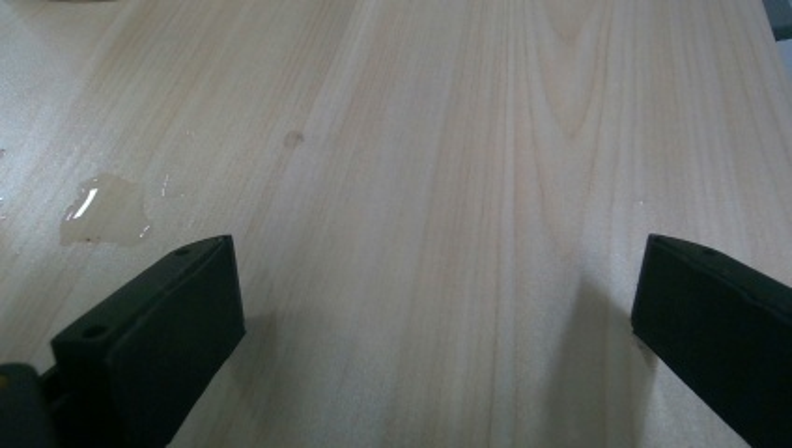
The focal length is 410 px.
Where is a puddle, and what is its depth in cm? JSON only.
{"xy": [105, 219], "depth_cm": 10.8}
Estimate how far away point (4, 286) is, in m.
0.100
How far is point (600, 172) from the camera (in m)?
0.116
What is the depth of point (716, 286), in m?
0.064
